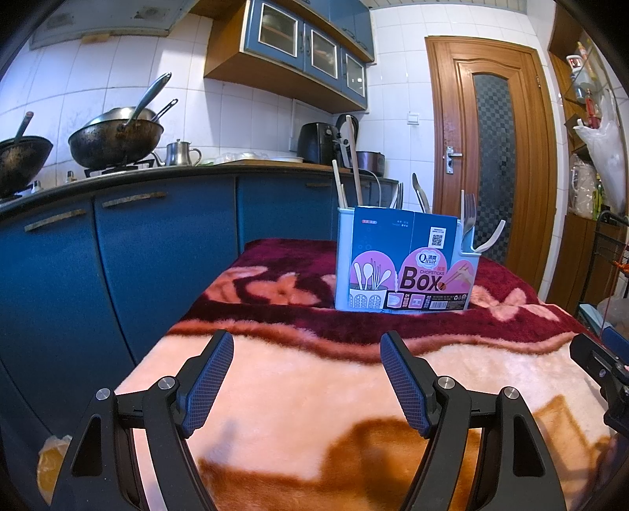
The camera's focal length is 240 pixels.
**Question:** Distance from camera: which is greater, point <246, 89> or point <298, 284>?
**Answer:** point <246, 89>

**Question:** the depth at point <405, 462> in meters? A rough figure will do. Just the number.
**Answer:** 0.10

**Question:** What distance separates point <244, 175> from the camera in meters? A rough figure will do. Just the number.
**Answer:** 0.62

**Question:** What is the depth value of point <469, 175> in meters? A rough figure will do. Just the number.
**Answer:** 1.18

